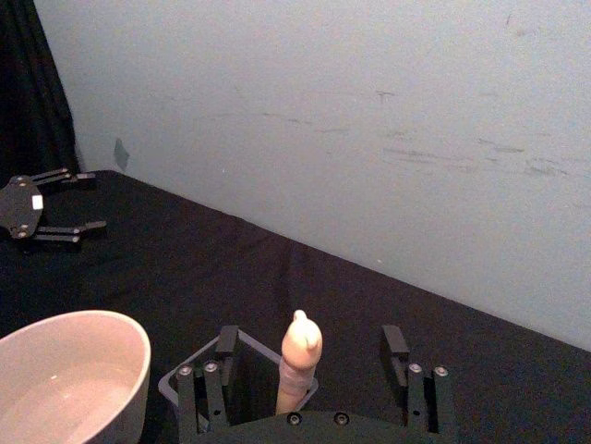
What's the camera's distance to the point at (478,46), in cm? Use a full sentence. The point at (478,46) lies at roughly 31.8 cm from the camera.
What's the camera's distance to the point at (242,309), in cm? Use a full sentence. The point at (242,309) lies at roughly 40.7 cm from the camera.
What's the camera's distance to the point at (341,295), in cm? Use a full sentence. The point at (341,295) lies at roughly 42.9 cm from the camera.
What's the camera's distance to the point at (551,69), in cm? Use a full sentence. The point at (551,69) lies at roughly 29.3 cm from the camera.
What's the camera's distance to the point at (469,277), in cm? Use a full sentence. The point at (469,277) lies at roughly 40.4 cm from the camera.
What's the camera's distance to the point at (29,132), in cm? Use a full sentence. The point at (29,132) lies at roughly 84.5 cm from the camera.
